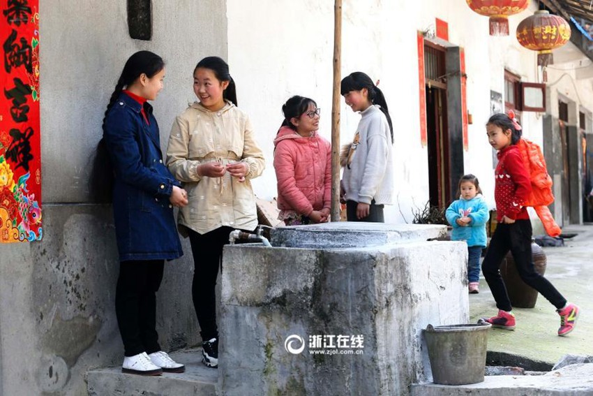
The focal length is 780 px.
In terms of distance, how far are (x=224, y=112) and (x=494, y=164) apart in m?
8.45

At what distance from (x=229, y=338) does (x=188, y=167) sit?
94 cm

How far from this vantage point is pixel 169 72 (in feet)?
15.1

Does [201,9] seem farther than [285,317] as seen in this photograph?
Yes

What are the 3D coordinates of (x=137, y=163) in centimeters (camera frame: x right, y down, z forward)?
(-78, -17, 381)

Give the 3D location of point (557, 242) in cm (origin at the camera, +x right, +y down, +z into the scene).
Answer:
(406, 69, 1212)

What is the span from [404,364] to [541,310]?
3.23 metres

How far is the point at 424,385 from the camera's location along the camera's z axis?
3.42 m

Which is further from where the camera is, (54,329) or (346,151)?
(346,151)

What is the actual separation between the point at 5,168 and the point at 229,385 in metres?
1.46

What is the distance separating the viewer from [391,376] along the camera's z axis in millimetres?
3324

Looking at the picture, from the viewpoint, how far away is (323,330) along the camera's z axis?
339 cm

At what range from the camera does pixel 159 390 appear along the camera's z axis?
3828 mm

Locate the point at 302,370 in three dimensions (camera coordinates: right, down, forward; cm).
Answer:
(3, 76, 344)

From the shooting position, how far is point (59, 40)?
394 centimetres

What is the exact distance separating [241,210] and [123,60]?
3.52 feet

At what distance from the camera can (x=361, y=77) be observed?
16.4ft

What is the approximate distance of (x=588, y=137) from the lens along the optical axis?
21.3 meters

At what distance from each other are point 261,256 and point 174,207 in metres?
1.15

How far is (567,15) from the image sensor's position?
49.1ft

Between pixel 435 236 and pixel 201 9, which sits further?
pixel 201 9
